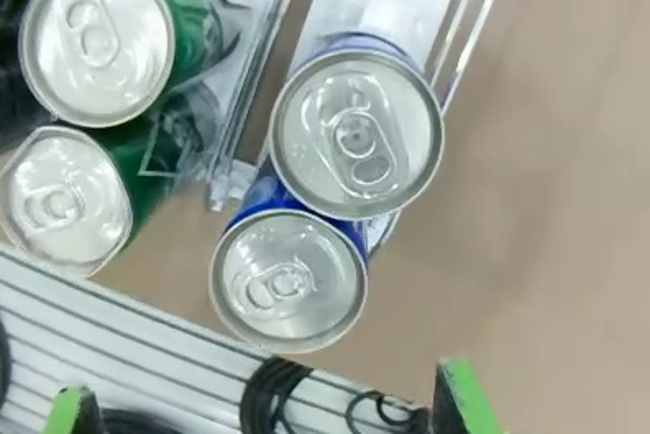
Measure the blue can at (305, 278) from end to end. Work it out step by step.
Real size: about 5.1 cm
Edge pixels: (224, 232), (362, 310)
Apparent size = sqrt((362 - 224)^2 + (310 - 232)^2) = 159 px
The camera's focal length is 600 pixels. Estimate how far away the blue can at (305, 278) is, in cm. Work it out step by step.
Depth = focal length * real size / apparent size = 600 * 5.1 / 159 = 19.2 cm
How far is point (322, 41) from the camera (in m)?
0.275
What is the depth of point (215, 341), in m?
0.534
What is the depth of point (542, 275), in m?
0.338
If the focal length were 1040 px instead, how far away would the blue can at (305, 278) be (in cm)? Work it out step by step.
Depth = focal length * real size / apparent size = 1040 * 5.1 / 159 = 33.4 cm
